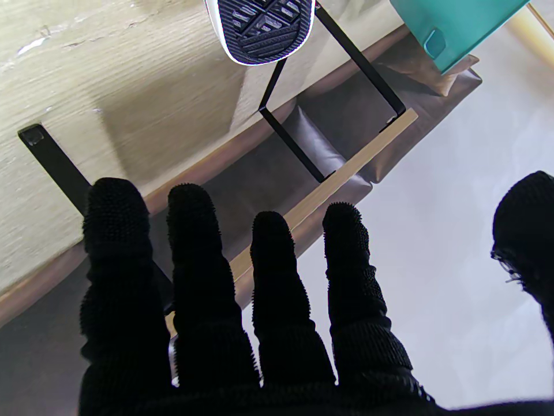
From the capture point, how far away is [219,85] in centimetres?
33.5

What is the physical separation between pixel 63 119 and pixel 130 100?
0.053m

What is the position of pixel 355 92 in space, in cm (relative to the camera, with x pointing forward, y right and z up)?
(62.6, 15.5, 22.9)

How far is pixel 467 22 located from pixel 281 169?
12.33 inches

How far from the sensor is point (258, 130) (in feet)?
1.732

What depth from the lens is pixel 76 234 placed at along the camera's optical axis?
0.395 meters

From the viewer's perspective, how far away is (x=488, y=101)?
71.1 centimetres

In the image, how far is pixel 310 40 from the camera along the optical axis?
0.414 meters

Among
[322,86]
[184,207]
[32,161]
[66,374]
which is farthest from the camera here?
[322,86]

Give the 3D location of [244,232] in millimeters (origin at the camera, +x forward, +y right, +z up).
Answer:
(493, -51, -38)

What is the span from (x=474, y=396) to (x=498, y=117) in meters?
0.571

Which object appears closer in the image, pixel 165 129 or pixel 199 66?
pixel 199 66

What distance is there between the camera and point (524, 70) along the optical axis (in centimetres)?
77.7

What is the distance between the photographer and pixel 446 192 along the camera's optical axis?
0.606m

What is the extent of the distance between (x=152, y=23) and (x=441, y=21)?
368 millimetres

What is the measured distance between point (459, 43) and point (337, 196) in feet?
0.888

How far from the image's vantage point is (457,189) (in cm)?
61.3

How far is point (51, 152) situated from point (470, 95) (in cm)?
79.3

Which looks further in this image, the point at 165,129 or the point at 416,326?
the point at 416,326

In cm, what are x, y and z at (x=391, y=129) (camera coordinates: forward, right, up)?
(31.6, 11.4, 7.8)

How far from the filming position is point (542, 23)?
0.918 metres

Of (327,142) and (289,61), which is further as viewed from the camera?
(327,142)

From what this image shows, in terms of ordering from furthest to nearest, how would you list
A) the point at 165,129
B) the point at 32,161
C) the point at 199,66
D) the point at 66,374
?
the point at 66,374
the point at 165,129
the point at 199,66
the point at 32,161
